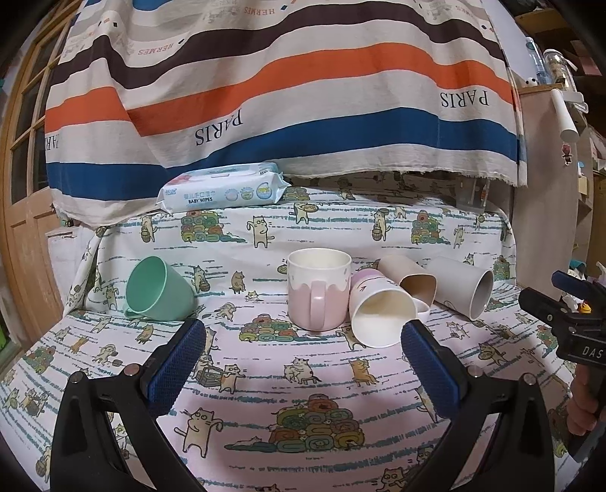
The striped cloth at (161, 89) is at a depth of 27.7 cm.
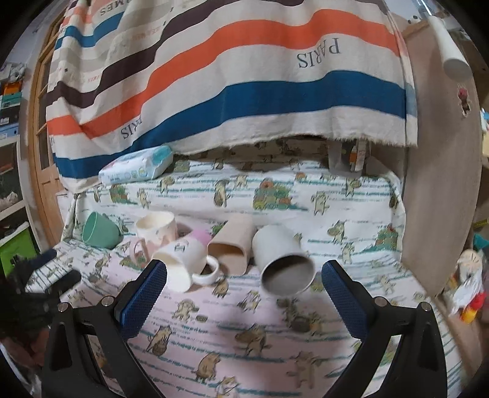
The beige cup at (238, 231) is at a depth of 33.3 cm.
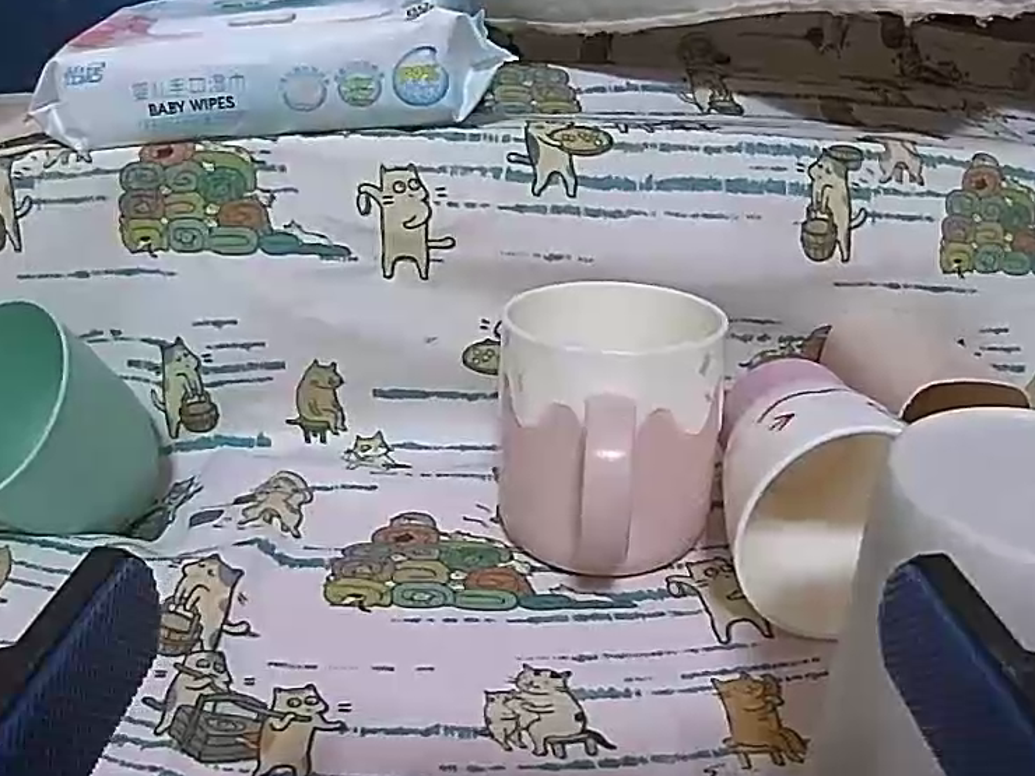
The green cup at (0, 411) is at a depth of 33.1 cm.
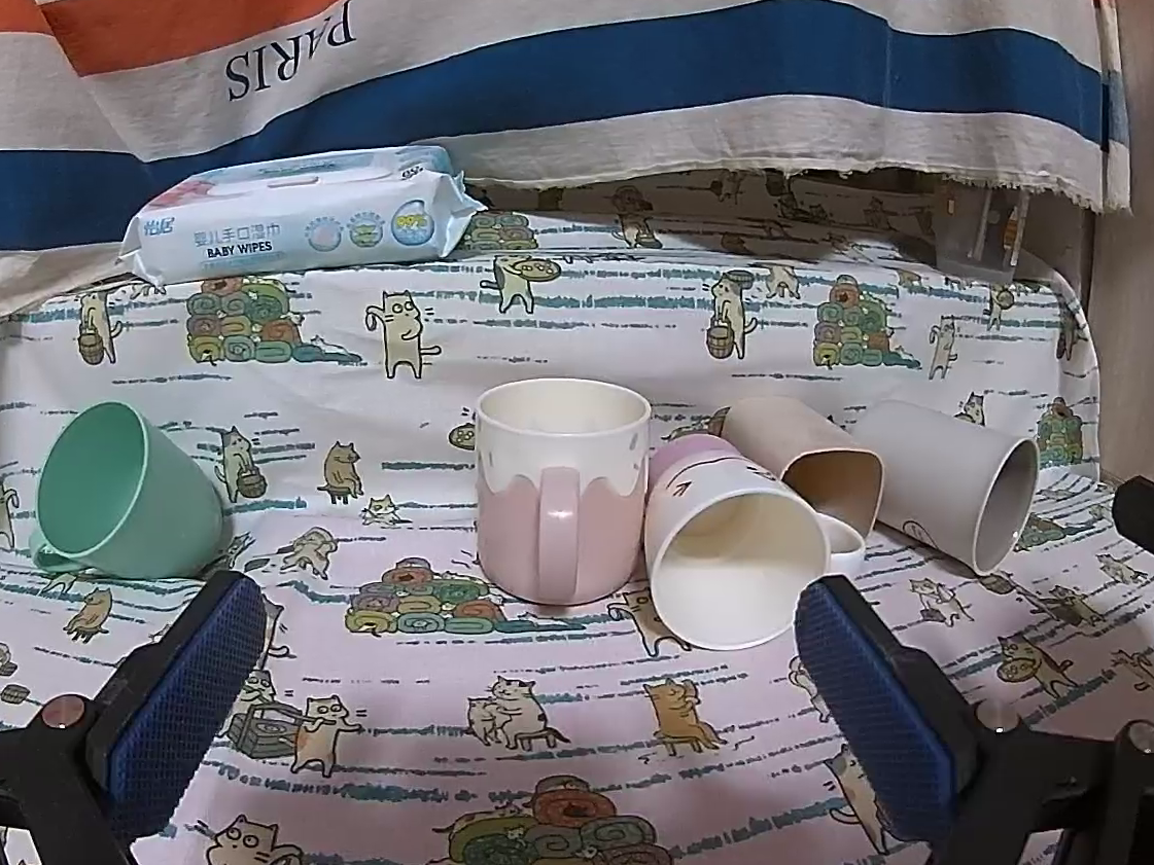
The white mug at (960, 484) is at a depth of 27.2 cm.
